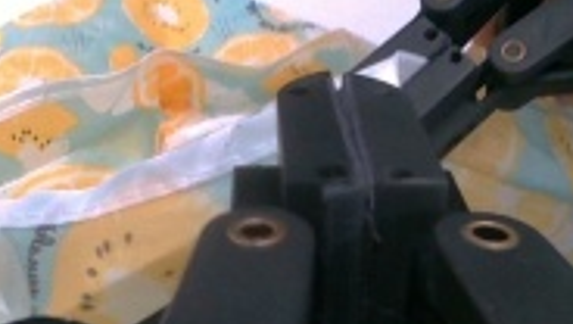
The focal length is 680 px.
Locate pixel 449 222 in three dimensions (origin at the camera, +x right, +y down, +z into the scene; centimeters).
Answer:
(2.0, 0.8, 8.4)

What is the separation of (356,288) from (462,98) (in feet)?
0.249

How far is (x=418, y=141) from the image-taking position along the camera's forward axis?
0.325ft

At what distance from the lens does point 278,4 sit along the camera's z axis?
1.584 ft

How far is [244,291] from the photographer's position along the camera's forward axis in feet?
0.234

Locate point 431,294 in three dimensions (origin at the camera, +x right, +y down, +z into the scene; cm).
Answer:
(1.8, 1.6, 8.2)

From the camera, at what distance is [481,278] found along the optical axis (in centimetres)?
7.2

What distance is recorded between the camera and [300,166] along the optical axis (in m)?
0.094

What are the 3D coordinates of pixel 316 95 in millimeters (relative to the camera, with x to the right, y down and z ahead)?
(5, -12, 120)

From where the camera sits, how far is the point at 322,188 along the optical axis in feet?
0.290

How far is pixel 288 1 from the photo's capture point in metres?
0.487

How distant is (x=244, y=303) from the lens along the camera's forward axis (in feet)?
0.226

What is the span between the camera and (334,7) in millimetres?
495
